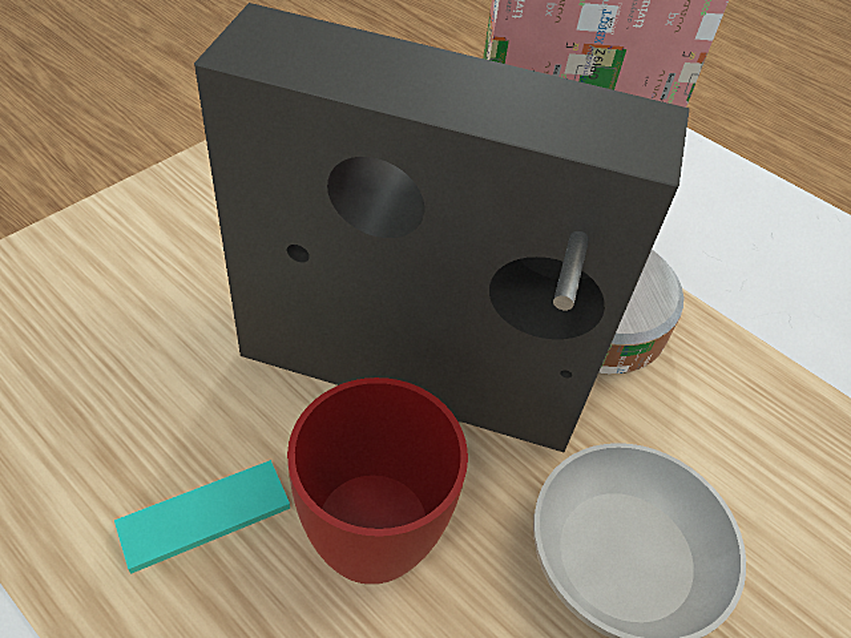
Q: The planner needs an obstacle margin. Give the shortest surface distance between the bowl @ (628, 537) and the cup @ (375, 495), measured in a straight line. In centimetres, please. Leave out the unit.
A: 3.9
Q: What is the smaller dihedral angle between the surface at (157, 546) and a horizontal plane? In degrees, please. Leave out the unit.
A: 0
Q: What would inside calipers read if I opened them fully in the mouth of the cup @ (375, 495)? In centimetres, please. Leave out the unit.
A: 6.5
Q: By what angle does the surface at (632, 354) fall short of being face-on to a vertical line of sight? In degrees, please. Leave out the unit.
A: 90
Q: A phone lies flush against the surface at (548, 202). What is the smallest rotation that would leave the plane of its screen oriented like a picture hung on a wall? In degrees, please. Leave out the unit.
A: 0
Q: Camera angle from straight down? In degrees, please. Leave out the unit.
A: 40
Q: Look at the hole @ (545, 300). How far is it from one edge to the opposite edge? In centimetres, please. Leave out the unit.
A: 4.8
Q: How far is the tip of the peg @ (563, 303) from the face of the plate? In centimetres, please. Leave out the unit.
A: 3.4
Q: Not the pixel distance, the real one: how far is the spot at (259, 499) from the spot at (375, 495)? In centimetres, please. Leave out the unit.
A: 5.4
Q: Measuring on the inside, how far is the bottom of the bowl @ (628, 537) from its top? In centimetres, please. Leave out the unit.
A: 2.1
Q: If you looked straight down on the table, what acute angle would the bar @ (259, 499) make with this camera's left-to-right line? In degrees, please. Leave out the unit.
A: 27
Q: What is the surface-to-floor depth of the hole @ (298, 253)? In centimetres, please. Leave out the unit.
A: 0.6
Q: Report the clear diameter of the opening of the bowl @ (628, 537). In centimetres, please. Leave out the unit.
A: 8.9
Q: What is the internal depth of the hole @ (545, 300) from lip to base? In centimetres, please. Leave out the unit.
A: 3.7
